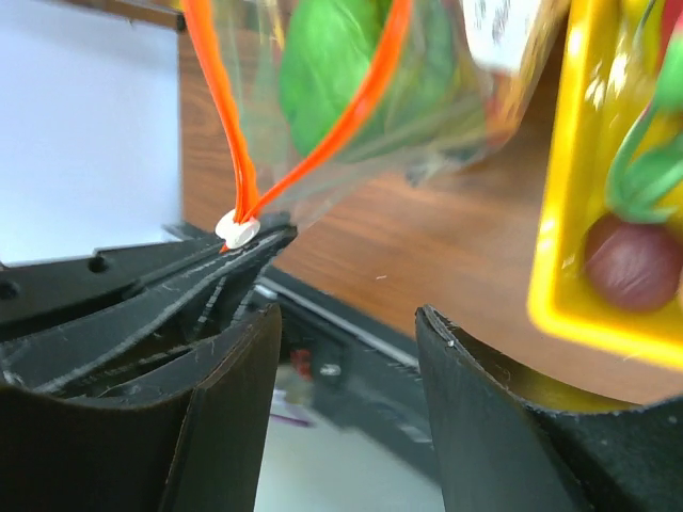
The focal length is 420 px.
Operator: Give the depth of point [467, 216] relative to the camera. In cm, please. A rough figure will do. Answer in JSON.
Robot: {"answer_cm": 35}
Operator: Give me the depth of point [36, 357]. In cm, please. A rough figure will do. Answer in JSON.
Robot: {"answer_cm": 15}
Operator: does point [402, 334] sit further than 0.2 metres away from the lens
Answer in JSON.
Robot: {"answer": true}
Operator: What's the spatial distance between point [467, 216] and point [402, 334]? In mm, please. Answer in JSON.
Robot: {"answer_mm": 140}
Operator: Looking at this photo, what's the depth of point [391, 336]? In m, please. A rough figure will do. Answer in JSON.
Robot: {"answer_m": 0.43}
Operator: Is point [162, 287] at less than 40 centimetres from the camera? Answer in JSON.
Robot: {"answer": true}
